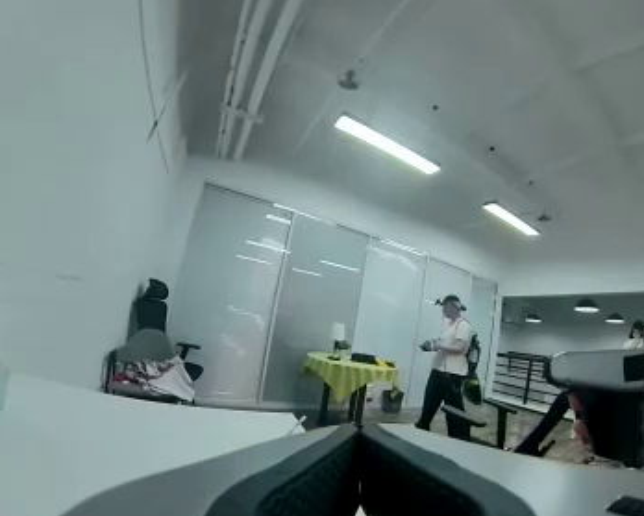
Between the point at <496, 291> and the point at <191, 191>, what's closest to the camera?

point at <191, 191>

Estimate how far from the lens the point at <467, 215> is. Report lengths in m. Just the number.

4.37

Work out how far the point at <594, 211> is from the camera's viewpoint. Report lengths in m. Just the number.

3.41

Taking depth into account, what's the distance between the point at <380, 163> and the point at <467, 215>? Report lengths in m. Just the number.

1.85

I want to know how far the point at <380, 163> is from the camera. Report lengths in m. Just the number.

3.76

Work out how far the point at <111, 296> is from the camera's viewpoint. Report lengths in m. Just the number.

1.59

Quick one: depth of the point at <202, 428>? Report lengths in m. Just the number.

0.62

